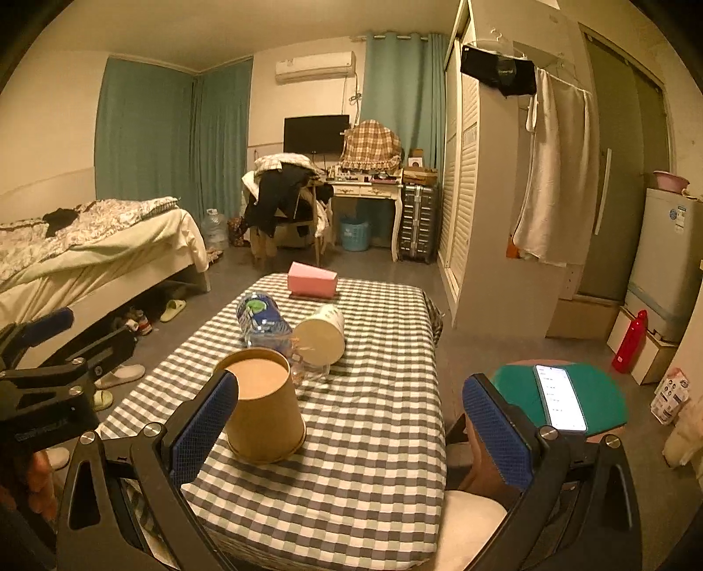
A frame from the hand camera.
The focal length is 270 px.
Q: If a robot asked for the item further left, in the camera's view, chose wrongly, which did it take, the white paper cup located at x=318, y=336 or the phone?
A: the phone
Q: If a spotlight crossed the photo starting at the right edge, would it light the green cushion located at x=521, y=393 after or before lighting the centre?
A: before
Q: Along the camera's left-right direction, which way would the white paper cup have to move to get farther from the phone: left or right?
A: left
